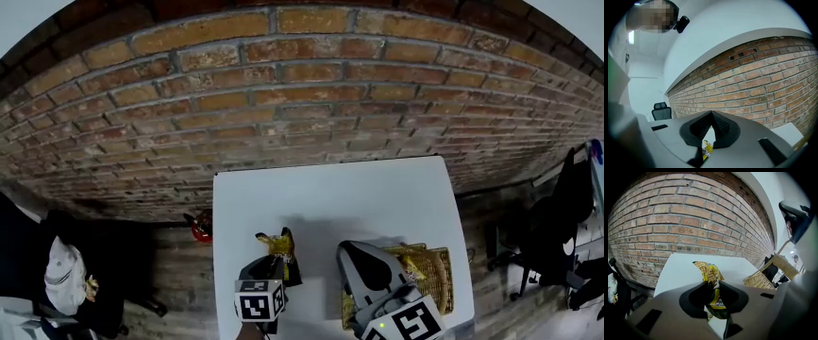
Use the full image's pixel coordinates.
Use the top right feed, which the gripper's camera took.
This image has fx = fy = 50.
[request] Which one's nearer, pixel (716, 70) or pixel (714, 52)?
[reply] pixel (714, 52)
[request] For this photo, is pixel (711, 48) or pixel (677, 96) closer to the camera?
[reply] pixel (711, 48)
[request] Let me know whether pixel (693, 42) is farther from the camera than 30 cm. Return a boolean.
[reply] true
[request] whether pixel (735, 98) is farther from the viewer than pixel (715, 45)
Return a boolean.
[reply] true
